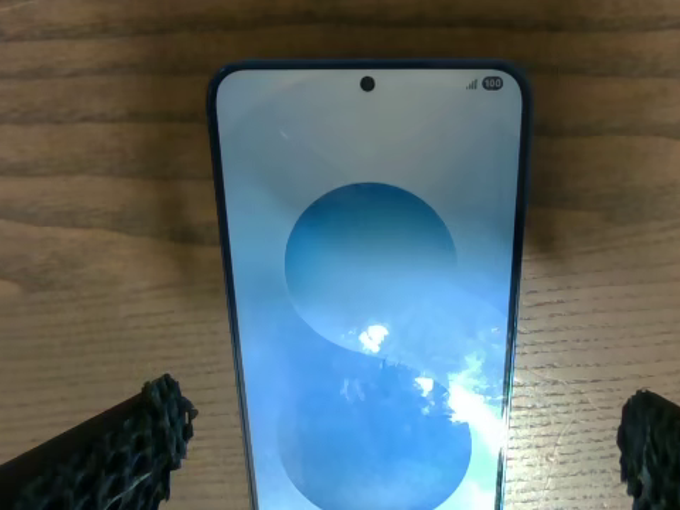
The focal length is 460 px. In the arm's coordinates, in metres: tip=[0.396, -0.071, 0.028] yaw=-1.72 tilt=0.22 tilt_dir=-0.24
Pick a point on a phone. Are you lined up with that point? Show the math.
Phone: pixel (370, 149)
Spot straight below the gripper: (398, 357)
Gap right in the picture ≈ -0.007 m
Gap up in the picture ≈ 0.054 m
Picture right, in the arm's axes = (cos(yaw), sin(yaw)) = (cos(-1.72), sin(-1.72)) = (-0.149, -0.989)
Picture up, in the arm's axes = (-sin(yaw), cos(yaw)) = (0.989, -0.149)
Move = gap right * picture right + gap up * picture up = -0.007 * (-0.149, -0.989) + 0.054 * (0.989, -0.149) = (0.054, -0.001) m
New position = tip + move = (0.396, -0.071) + (0.054, -0.001) = (0.450, -0.072) m
Distance to move = sqrt(0.054^2 + (-0.001)^2) = 0.054 m
Lined up (within 0.02 m)? 0.054 >= 0.02, so no
